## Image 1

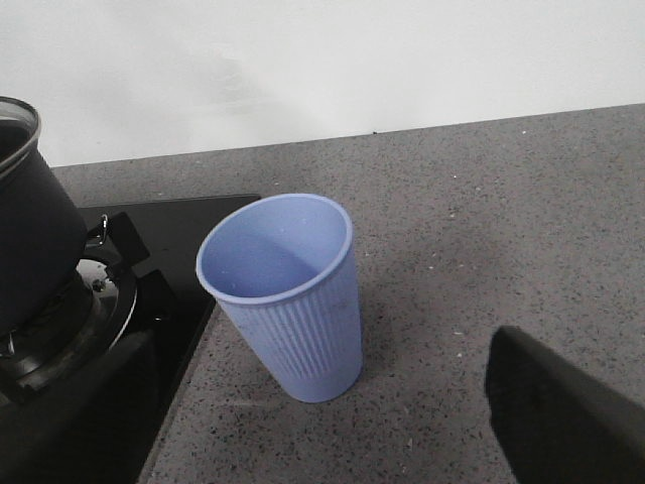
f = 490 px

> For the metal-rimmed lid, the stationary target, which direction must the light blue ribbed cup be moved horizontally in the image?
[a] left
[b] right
a
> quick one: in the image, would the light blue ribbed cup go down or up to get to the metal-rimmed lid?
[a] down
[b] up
b
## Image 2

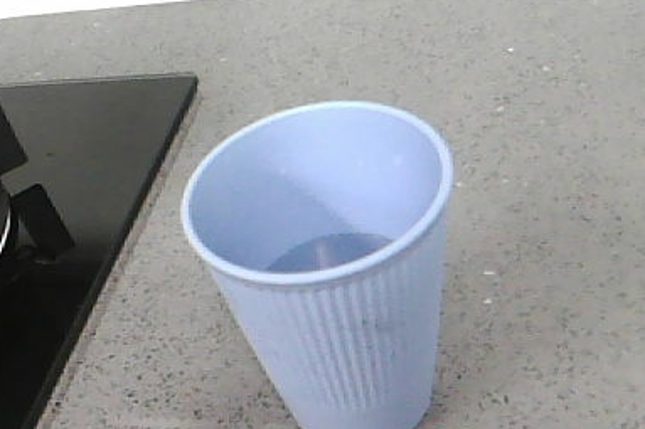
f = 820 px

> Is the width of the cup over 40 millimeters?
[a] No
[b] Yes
b
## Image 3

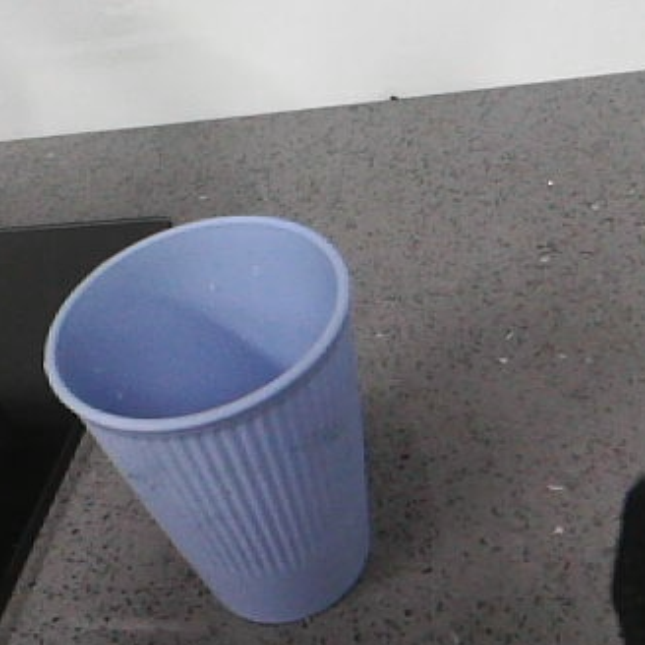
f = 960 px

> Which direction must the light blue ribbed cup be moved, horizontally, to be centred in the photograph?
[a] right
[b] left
a
